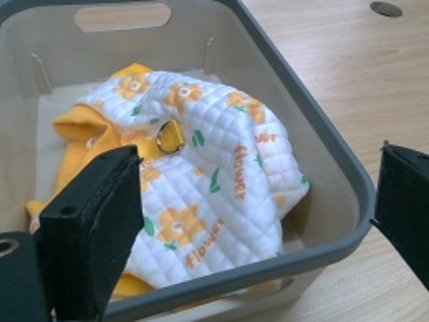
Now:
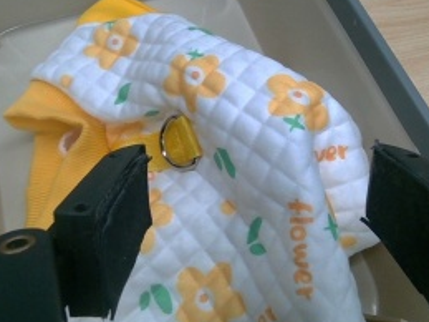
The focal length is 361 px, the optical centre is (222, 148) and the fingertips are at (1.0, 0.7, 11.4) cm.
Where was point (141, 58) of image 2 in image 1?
[151, 91]
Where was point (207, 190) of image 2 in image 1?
[186, 164]
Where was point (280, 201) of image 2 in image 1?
[229, 150]
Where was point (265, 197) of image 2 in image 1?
[221, 150]
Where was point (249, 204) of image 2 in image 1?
[212, 161]
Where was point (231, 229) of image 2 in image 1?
[199, 184]
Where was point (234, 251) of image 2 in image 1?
[200, 197]
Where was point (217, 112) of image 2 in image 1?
[196, 108]
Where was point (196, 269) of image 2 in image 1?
[173, 209]
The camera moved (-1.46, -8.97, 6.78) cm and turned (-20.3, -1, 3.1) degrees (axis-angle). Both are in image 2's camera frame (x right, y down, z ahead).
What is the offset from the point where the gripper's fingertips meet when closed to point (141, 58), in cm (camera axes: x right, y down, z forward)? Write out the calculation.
In image 1: (151, 91)
Lens distortion: small
With the camera's turn undone = (151, 91) rotated by (20.3, 1, -3.1) degrees = (142, -49)
Disparity in y = -49 - 58 = -107 px
Pixels from centre = -49 - 148 = -197 px
Depth = (focal length * move down - pixels from centre * move ahead) / disparity = (361 * (-8.97) - (-197) * 6.78) / (-107) = (-3238.17 - (-1335.66)) / (-107) = -1902.51 / (-107) = 17.8 cm
Right of the camera = (x - centre x) * depth / focal length = (141 - 222) * 17.8 / 361 = -4.0 cm
Down from the camera = (y - centre y) * depth / focal length = (58 - 148) * 17.8 / 361 = -4.4 cm
Offset = (right, down, depth) - fingertips = (-4.0, -4.4, 17.8) - (1.0, 0.7, 11.4) = (-5.0, -5.1, 6.4) cm
Between the fingers? no
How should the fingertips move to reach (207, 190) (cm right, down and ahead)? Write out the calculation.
In image 1: (186, 164)
Lens distortion: small
With the camera's turn undone = (186, 164) rotated by (20.3, 1, -3.1) degrees = (188, 34)
Disparity in y = 34 - 190 = -156 px
Pixels from centre = 34 - 148 = -114 px
Depth = (focal length * move down - pixels from centre * move ahead) / disparity = (361 * (-8.97) - (-114) * 6.78) / (-156) = (-3238.17 - (-772.92)) / (-156) = -2465.25 / (-156) = 15.8 cm
Right of the camera = (x - centre x) * depth / focal length = (207 - 222) * 15.8 / 361 = -0.7 cm
Down from the camera = (y - centre y) * depth / focal length = (190 - 148) * 15.8 / 361 = 1.8 cm
Offset = (right, down, depth) - fingertips = (-0.7, 1.8, 15.8) - (1.0, 0.7, 11.4) = (-1.7, 1.1, 4.4) cm
Between the fingers? no
